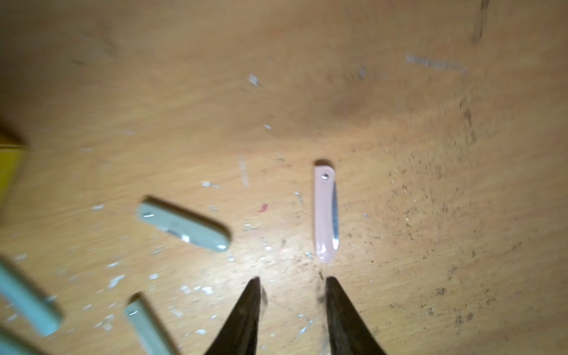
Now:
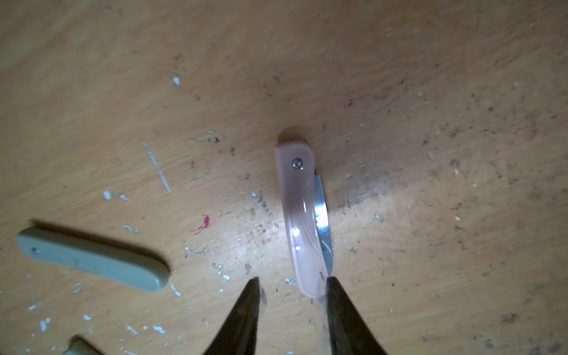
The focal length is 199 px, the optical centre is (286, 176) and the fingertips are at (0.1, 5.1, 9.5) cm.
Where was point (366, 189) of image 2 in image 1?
[359, 196]
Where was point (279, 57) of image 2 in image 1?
[322, 124]
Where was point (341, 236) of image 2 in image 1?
[344, 224]
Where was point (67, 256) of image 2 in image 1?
[168, 220]
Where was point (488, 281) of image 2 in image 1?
[426, 263]
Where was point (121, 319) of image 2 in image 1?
[181, 279]
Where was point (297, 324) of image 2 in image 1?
[309, 289]
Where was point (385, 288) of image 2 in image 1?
[367, 263]
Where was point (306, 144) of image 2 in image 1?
[331, 167]
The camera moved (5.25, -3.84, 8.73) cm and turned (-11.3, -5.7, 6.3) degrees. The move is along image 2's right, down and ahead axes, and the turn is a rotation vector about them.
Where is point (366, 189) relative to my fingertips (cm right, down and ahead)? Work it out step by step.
Match in image 1: (359, 196)
Lens distortion: small
With the camera's turn undone = (359, 196) rotated by (11.3, 5.7, -6.3) degrees = (382, 147)
Disparity in y = 147 − 189 = -42 px
Pixels from centre = 147 − 176 = -29 px
Depth = (focal length × move down − pixels from centre × move ahead) ÷ disparity = (199 × (-3.84) − (-29) × 8.73) ÷ (-42) = (-764.16 − (-253.17)) ÷ (-42) = -510.99 ÷ (-42) = 12.2 cm
Right of the camera = (x − centre x) × depth ÷ focal length = (366 − 286) × 12.2 ÷ 199 = 4.9 cm
Down from the camera = (y − centre y) × depth ÷ focal length = (189 − 176) × 12.2 ÷ 199 = 0.8 cm
Offset = (right, down, depth) − fingertips = (4.9, 0.8, 12.2) − (0.1, 5.1, 9.5) = (4.8, -4.3, 2.7) cm
Would the fingertips close on that exact spot? no
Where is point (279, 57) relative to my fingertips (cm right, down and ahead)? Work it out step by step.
Match in image 1: (322, 124)
Lens distortion: small
With the camera's turn undone = (322, 124) rotated by (11.3, 5.7, -6.3) degrees = (338, 72)
Disparity in x = 338 − 279 = 59 px
Pixels from centre = 338 − 286 = 52 px
Depth = (focal length × move right − pixels from centre × move ahead) ÷ disparity = (199 × 5.25 − 52 × 8.73) ÷ 59 = (1044.75 − 453.96) ÷ 59 = 590.79 ÷ 59 = 10.0 cm
Right of the camera ≈ -0.3 cm
Down from the camera ≈ -5.5 cm
Offset = (right, down, depth) − fingertips = (-0.3, -5.5, 10.0) − (0.1, 5.1, 9.5) = (-0.4, -10.6, 0.5) cm
Would the fingertips close on that exact spot? no
